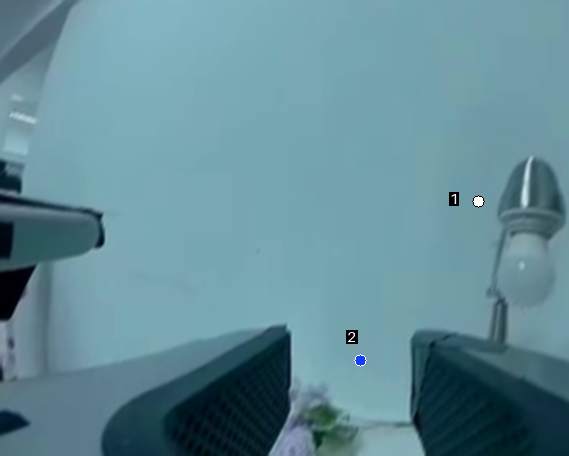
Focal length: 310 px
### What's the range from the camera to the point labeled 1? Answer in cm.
43.3 cm

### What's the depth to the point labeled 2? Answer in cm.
52.5 cm

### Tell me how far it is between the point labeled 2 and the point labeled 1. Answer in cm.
33.1 cm

